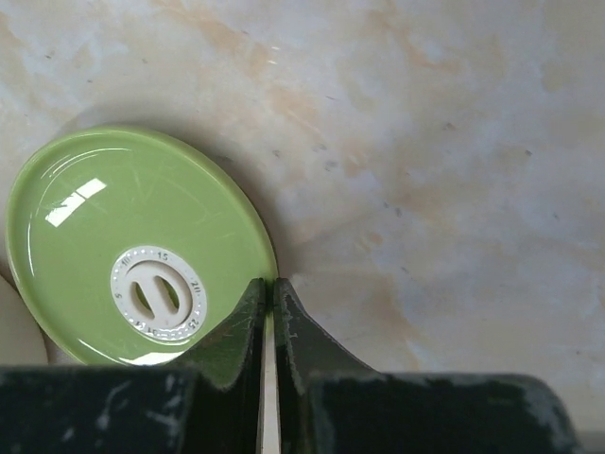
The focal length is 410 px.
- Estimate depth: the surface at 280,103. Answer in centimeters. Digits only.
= 13.7
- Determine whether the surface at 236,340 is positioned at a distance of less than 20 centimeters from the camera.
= Yes
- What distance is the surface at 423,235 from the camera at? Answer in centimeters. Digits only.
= 14.5
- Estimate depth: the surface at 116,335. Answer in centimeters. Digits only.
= 17.8
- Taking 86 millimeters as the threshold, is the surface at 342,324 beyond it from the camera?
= Yes
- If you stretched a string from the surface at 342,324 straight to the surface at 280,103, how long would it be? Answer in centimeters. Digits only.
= 8.8
